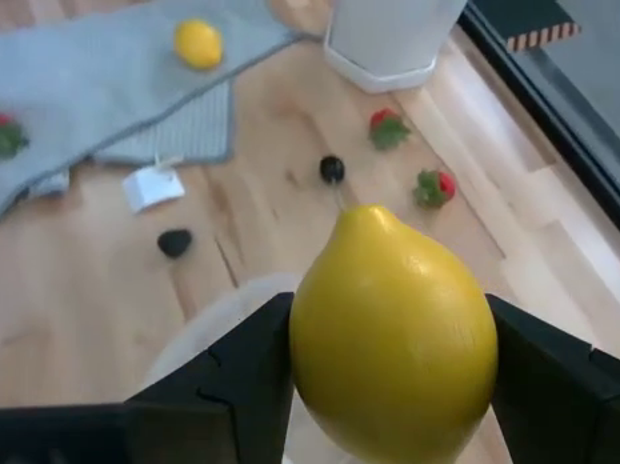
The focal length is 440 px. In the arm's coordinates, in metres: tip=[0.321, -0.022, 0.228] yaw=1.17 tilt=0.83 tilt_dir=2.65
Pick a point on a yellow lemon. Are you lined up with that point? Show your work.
Yellow lemon: at (390, 339)
Going straight down, the gripper lands at: (397, 312)
Gap right in the picture ≈ -0.007 m
Gap up in the picture ≈ -0.014 m
Picture right, in the arm's axes = (cos(yaw), sin(yaw)) = (cos(1.17), sin(1.17)) = (0.390, 0.921)
Picture up, in the arm's axes = (-sin(yaw), cos(yaw)) = (-0.921, 0.390)
Move = gap right · picture right + gap up · picture up = -0.007 · (0.390, 0.921) + (-0.014) · (-0.921, 0.390) = (0.010, -0.012) m
Goal = tip + move = (0.321, -0.022) + (0.010, -0.012) = (0.331, -0.034) m
Length of the move = √(0.010² + (-0.012)²) = 0.016 m
Lined up (within 0.02 m)? 0.016 < 0.02, so yes
